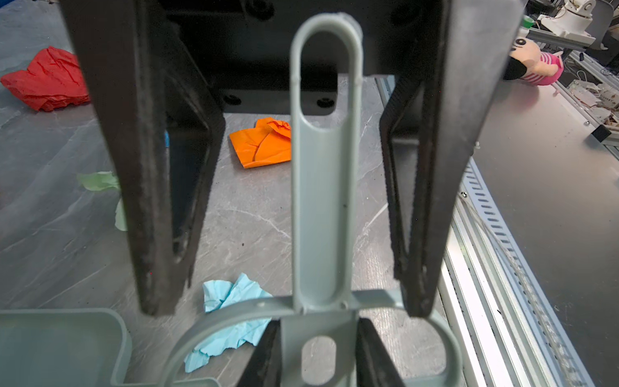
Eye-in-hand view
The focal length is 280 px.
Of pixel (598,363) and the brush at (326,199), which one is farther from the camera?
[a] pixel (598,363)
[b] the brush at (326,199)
a
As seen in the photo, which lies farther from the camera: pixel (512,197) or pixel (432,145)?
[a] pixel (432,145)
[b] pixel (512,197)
b
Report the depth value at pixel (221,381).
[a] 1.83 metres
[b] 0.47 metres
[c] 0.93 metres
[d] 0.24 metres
d
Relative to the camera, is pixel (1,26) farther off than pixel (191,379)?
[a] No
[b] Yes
b
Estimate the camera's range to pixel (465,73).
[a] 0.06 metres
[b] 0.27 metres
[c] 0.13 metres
a
